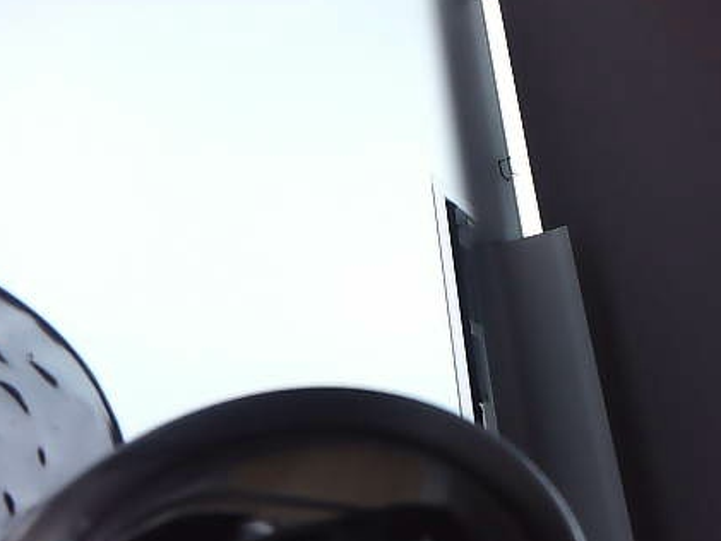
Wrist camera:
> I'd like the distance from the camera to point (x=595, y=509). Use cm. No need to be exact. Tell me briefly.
49 centimetres.
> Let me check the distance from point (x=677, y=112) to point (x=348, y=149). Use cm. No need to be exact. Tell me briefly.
About 29 centimetres, straight-line.
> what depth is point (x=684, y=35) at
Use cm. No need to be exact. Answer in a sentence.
Its depth is about 60 centimetres.
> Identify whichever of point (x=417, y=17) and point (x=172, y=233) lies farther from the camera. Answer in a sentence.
The farther one is point (x=417, y=17).
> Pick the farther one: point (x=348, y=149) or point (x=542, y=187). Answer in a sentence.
Point (x=542, y=187) is farther.
